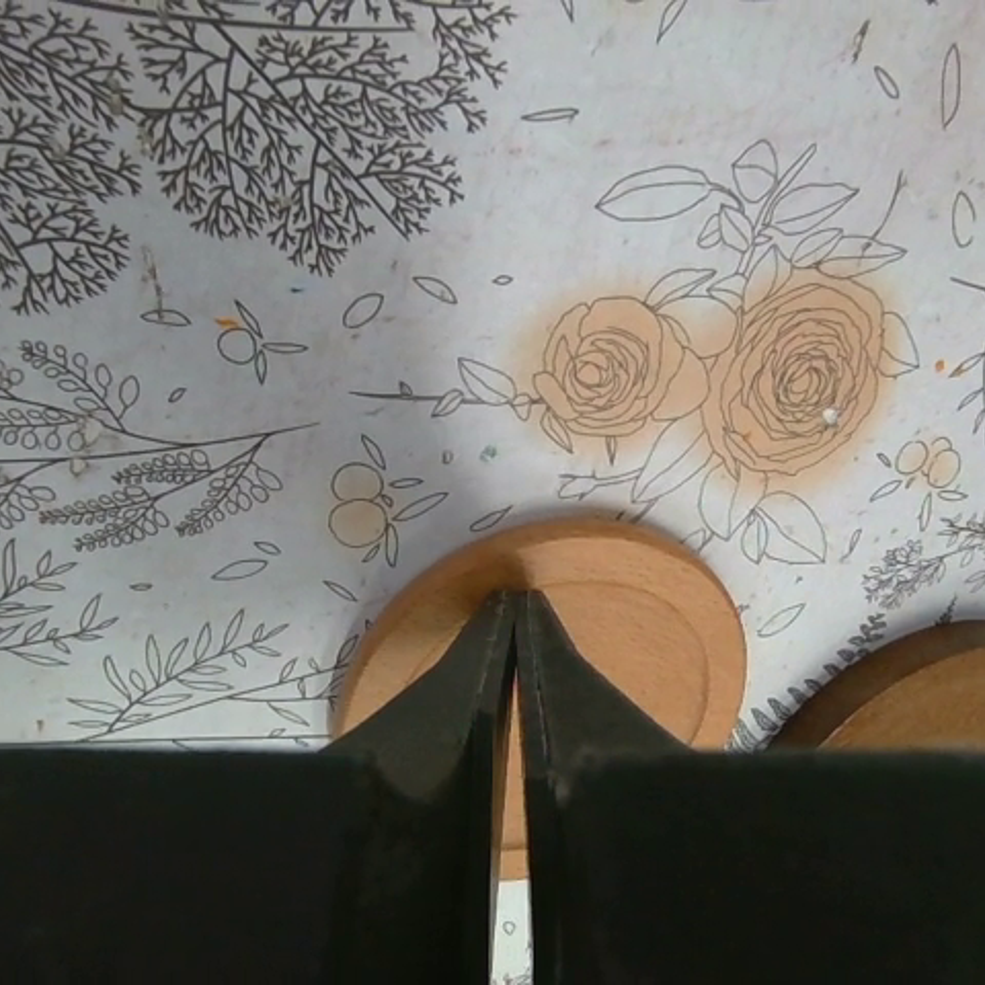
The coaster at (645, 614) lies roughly 3 centimetres from the fingertips.
